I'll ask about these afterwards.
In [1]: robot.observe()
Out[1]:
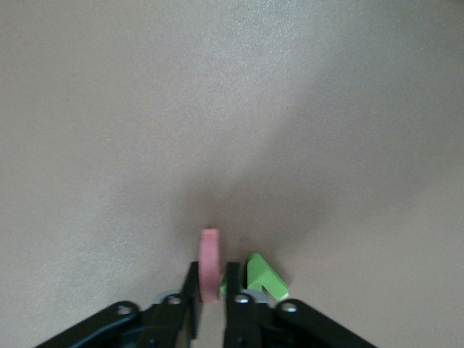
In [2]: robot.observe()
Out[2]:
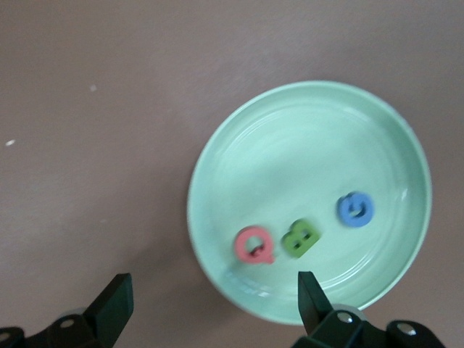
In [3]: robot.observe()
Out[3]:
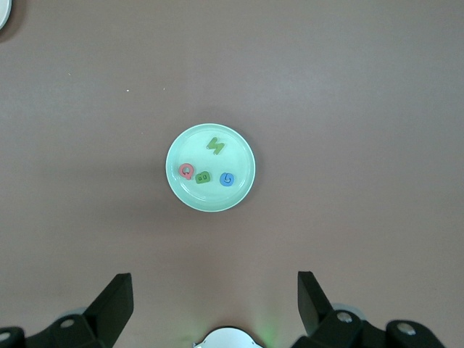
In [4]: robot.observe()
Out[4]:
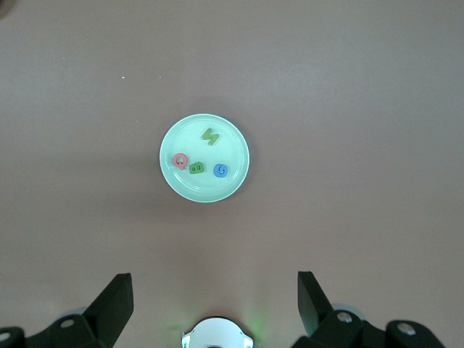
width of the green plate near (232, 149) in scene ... 199 millimeters
